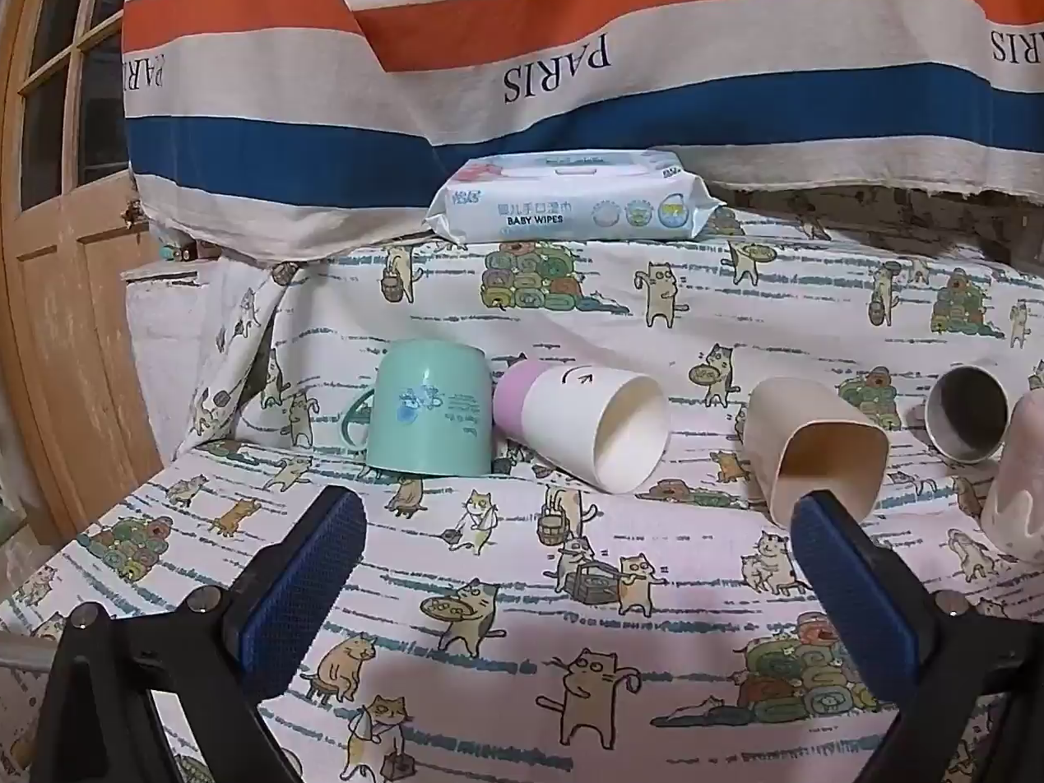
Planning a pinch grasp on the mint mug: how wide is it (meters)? ~0.084 m
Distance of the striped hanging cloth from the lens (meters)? ~0.377 m
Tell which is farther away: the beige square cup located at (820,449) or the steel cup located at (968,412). The steel cup
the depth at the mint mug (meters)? ~0.316 m
